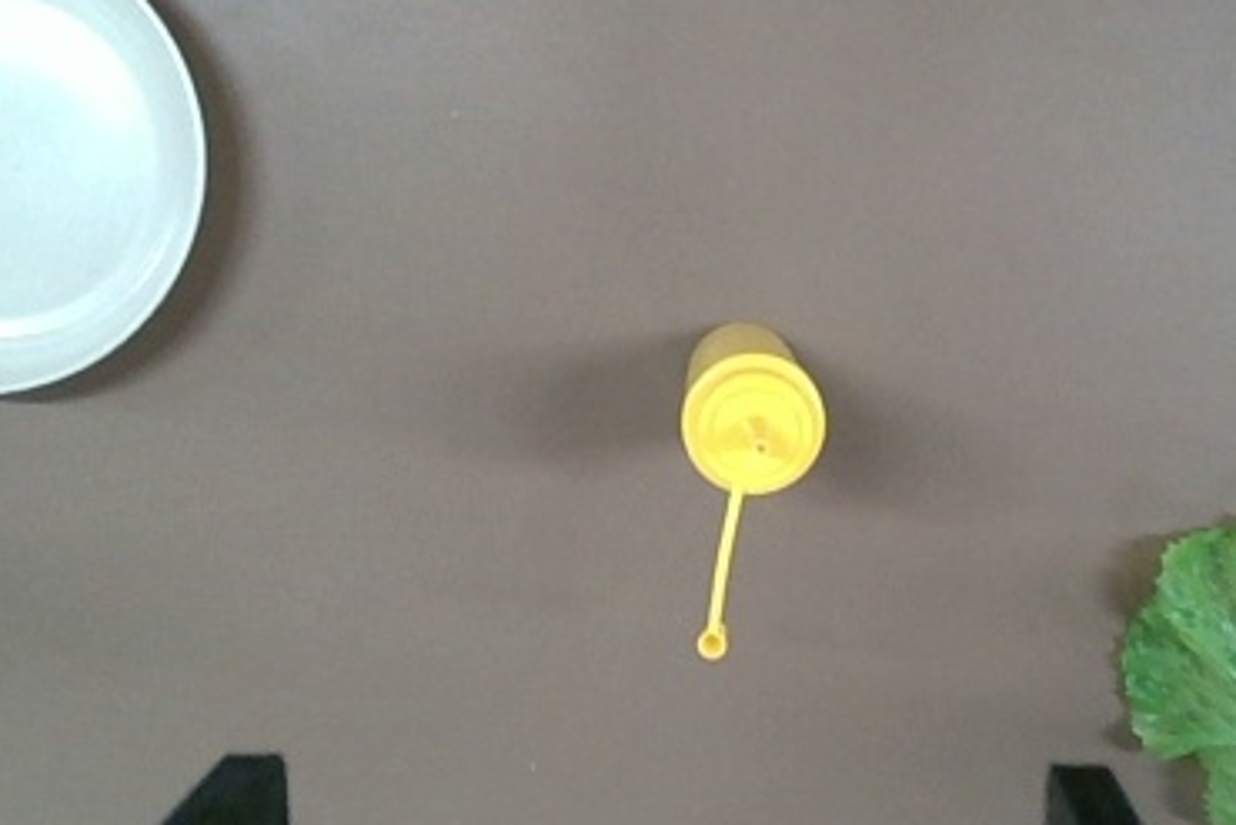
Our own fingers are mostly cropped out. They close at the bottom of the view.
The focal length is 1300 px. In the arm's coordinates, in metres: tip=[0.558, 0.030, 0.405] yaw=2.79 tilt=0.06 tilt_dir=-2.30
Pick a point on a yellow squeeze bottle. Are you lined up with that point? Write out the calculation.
Yellow squeeze bottle: pixel (749, 412)
Spot straight below the gripper: (705, 461)
Error right in the picture ~ 0.014 m
Error up in the picture ~ 0.016 m
Picture right, in the arm's axes = (cos(yaw), sin(yaw)) = (cos(2.79), sin(2.79)) = (-0.939, 0.344)
Picture up, in the arm's axes = (-sin(yaw), cos(yaw)) = (-0.344, -0.939)
Move = error right * picture right + error up * picture up = 0.014 * (-0.939, 0.344) + 0.016 * (-0.344, -0.939) = (-0.019, -0.010) m
New position = tip + move = (0.558, 0.030) + (-0.019, -0.010) = (0.539, 0.020) m
Length of the move = sqrt((-0.019)**2 + (-0.010)**2) = 0.021 m
Lined up (within 0.02 m)? 0.021 >= 0.02, so no
